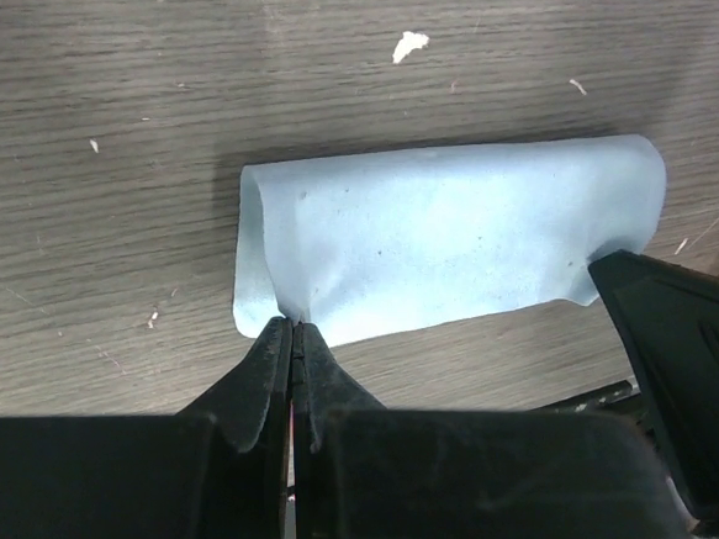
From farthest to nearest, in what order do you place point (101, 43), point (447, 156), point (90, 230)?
point (447, 156) → point (90, 230) → point (101, 43)

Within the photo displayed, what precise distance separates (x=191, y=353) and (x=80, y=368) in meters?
0.034

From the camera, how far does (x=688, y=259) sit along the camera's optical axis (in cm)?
27.0

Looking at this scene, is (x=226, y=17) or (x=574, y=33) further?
(x=574, y=33)

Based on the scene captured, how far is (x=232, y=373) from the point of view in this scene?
100mm

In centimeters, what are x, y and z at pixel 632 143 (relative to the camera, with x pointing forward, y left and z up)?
(18.0, -8.6, 4.0)

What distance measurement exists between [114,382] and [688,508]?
0.574ft

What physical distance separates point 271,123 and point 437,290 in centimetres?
7.8

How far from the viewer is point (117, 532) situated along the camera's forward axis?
2.9 cm

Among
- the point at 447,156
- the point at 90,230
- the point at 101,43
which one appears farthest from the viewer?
the point at 447,156

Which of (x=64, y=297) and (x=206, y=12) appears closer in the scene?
(x=206, y=12)

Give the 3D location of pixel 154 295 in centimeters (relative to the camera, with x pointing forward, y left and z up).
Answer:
(15.0, 6.0, -0.8)

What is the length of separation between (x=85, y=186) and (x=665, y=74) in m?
0.186

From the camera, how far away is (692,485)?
0.164 meters

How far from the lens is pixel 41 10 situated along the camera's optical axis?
0.099 meters

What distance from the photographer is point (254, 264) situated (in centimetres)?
15.2

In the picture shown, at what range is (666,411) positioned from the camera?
0.173 metres

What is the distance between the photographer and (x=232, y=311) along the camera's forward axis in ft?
0.544

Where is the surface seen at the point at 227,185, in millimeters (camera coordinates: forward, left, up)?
(140, 36, 23)

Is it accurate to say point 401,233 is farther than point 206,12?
Yes

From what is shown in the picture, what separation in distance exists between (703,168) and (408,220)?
0.477ft

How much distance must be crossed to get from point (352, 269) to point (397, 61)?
5.8cm

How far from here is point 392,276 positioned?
6.56 inches
